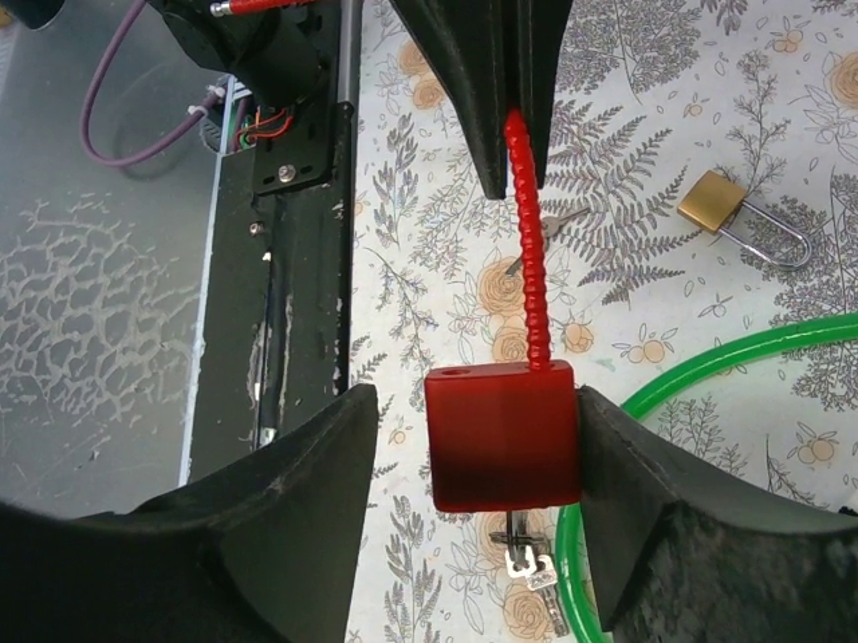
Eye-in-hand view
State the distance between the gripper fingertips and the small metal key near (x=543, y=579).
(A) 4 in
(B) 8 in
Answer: (B)
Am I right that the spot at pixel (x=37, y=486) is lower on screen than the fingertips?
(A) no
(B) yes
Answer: (B)
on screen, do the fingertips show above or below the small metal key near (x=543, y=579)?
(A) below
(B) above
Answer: (B)
